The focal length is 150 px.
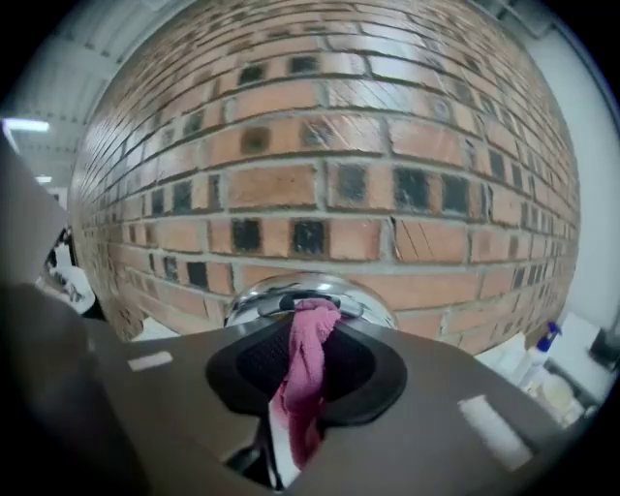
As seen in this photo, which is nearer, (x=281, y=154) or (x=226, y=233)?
(x=281, y=154)

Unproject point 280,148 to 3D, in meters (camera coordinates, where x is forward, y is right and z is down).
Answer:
(0.146, -0.034, -0.109)

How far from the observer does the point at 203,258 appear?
0.185 meters

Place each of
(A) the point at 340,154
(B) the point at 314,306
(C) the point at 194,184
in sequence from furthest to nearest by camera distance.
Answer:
(C) the point at 194,184
(A) the point at 340,154
(B) the point at 314,306

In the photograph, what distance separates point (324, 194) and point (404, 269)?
128 mm

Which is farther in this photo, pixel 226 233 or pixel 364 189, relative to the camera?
pixel 226 233

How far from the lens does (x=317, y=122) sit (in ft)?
0.443

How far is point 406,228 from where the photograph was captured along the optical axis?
0.478 ft

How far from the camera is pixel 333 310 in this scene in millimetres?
90

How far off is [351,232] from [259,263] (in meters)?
0.115

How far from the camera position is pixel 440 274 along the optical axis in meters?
0.149

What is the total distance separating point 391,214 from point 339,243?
6.6 centimetres

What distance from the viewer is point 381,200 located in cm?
14.4

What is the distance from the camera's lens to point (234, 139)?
0.148m

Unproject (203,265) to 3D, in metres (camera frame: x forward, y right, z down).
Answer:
(0.187, -0.158, 0.031)

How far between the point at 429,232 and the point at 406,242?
3.3 centimetres

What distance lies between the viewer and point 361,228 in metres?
0.152

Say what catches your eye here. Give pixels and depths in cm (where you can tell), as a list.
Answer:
- rounded chrome faucet (312, 290): 9.6 cm
- cloth (302, 373)
